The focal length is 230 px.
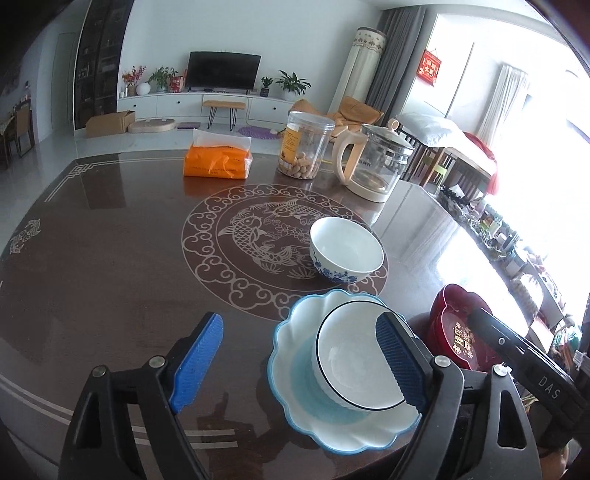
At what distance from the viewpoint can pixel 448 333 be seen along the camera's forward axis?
285mm

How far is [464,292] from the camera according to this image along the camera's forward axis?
318mm

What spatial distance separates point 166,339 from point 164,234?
0.173 m

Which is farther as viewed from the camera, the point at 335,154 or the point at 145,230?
the point at 335,154

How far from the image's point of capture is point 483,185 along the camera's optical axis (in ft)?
7.369

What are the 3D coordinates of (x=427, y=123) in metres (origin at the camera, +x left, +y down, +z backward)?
(-1.149, -1.161, -1.540)

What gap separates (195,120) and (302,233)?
2.677m

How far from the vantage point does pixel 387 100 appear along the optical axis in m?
2.031

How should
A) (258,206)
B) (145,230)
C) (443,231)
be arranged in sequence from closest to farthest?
(145,230)
(258,206)
(443,231)

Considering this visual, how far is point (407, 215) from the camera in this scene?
0.586m

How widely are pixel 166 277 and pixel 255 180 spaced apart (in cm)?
31.1

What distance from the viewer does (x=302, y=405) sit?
0.614 ft

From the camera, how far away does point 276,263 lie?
33.1 centimetres

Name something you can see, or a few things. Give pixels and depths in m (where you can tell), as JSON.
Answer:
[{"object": "pale glossy floor", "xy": [44, 155]}, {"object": "dark television", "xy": [223, 70], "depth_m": 1.934}, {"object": "bench", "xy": [225, 105], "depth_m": 2.021}, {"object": "windows", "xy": [516, 111]}, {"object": "long white cabinet", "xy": [184, 106], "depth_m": 2.003}]

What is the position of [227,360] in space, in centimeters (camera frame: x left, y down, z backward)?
(7.6, 11.3, -21.4)

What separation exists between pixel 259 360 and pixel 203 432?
0.102 metres

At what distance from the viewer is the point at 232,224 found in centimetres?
36.7

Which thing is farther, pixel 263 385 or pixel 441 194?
pixel 441 194
